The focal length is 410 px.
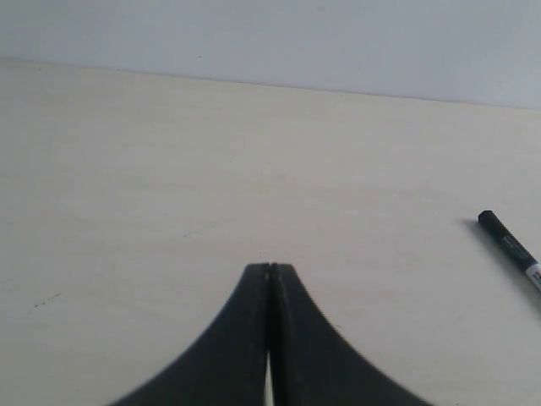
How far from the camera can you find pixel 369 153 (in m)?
0.538

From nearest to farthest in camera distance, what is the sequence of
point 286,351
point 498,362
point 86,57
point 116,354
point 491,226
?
1. point 286,351
2. point 116,354
3. point 498,362
4. point 491,226
5. point 86,57

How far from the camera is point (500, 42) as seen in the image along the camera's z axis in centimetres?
66.2

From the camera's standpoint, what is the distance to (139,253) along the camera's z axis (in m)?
0.350

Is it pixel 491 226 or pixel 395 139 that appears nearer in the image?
pixel 491 226

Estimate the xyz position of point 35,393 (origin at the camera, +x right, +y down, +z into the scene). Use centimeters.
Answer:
(-13.9, 12.5, 25.0)

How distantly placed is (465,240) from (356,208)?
0.359 feet

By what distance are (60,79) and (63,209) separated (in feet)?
1.005

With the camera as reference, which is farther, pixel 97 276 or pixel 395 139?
pixel 395 139

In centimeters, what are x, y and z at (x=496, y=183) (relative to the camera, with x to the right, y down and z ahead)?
(27.8, 0.0, 51.3)

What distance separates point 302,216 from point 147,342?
0.190 metres

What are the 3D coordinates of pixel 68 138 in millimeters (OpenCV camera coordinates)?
(-230, -53, 480)

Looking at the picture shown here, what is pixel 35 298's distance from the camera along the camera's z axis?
303mm

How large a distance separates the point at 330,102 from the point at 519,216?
309 millimetres

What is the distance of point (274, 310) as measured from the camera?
0.095 meters

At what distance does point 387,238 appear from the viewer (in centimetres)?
40.5

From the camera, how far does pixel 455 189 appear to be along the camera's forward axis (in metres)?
0.492

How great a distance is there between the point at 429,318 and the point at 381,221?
0.116 meters

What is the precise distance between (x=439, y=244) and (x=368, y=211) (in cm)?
7.4

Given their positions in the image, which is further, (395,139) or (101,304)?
(395,139)

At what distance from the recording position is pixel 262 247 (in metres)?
0.373

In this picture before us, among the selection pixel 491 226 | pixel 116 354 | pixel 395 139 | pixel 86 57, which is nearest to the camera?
pixel 116 354

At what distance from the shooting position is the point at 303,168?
0.488 meters
